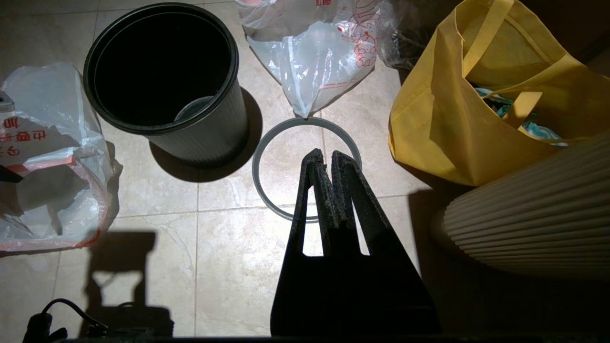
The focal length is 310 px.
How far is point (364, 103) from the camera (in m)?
0.774
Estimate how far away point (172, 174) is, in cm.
71.4
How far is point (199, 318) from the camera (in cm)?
61.9
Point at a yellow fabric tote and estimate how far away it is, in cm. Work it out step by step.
Position in the image: (494, 49)
Edges: (438, 175), (555, 39)
Size in pixels = √((555 − 438)² + (175 − 39)²) = 179 px
Physical size ≈ 28.7 cm
Depth = focal length × physical size ÷ size in pixels = 310 × 28.7 ÷ 179 = 49.7 cm
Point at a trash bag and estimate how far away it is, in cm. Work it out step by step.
Position in the image: (312, 36)
Edges: (259, 58), (375, 58)
Size in pixels = 375 − 259 = 116 px
Physical size ≈ 29.3 cm
Depth = focal length × physical size ÷ size in pixels = 310 × 29.3 ÷ 116 = 78.3 cm
